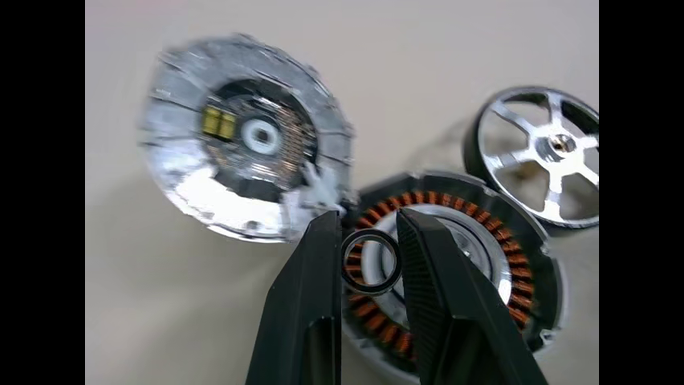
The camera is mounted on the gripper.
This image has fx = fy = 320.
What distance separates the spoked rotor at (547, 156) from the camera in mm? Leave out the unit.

169

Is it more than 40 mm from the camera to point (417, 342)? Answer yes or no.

yes

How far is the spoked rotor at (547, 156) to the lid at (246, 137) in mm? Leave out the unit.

155

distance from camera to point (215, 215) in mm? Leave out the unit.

110

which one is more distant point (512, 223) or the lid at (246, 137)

point (512, 223)

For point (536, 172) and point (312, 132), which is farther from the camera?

point (536, 172)

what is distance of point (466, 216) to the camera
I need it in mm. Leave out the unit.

154

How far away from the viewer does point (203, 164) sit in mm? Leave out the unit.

116

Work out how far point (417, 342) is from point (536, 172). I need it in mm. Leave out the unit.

145

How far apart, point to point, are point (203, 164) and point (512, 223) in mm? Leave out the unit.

141

